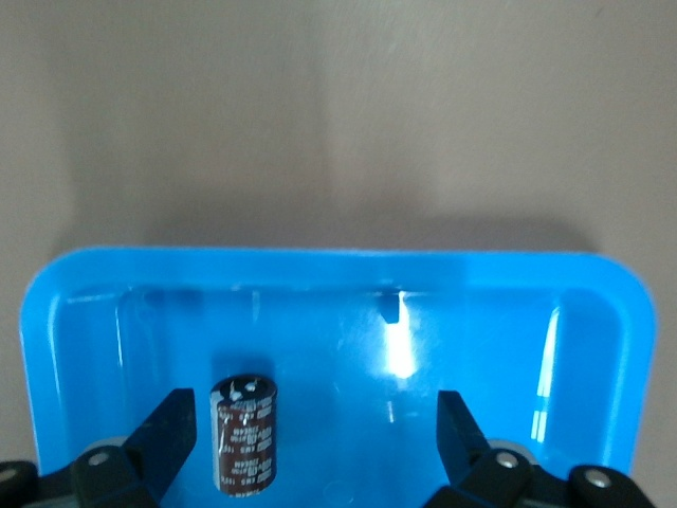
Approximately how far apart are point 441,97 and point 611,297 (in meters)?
0.110

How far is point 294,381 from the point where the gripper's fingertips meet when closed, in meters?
0.041

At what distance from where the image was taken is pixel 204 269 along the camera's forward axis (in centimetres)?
15.8

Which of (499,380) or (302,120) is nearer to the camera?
(302,120)

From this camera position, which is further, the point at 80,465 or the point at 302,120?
the point at 302,120

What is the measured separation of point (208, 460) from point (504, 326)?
0.165 meters

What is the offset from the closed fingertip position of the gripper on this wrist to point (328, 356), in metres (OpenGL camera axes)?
(0.004, 0.015, -0.036)

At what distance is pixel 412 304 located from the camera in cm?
19.6

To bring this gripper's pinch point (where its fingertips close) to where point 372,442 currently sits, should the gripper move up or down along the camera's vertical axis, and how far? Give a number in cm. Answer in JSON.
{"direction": "down", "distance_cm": 3.3}

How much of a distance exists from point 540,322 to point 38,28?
0.259m

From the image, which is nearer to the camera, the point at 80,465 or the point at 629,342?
the point at 80,465

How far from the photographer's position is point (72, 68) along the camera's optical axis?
173 millimetres

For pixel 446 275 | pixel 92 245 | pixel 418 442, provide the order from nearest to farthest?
pixel 446 275, pixel 92 245, pixel 418 442

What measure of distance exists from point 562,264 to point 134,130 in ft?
0.619

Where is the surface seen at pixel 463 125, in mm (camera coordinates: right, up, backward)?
(54, 59, -182)

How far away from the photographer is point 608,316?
0.575 ft

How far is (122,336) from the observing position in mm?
194

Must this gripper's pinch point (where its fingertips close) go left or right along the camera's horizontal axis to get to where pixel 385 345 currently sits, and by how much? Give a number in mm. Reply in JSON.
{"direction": "right", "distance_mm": 32}

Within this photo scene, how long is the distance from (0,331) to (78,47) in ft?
0.451

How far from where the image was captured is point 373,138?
18.2cm

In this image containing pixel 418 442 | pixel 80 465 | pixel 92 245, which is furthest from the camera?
pixel 418 442

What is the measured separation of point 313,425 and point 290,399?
1.9 centimetres

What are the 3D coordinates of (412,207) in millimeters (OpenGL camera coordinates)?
(32, 23, -189)

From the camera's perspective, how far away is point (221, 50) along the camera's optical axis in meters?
0.173

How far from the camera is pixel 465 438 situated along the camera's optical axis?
0.117 meters

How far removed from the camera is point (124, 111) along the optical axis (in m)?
0.177

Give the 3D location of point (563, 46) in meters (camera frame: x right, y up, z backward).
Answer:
(0.096, 0.092, -0.177)
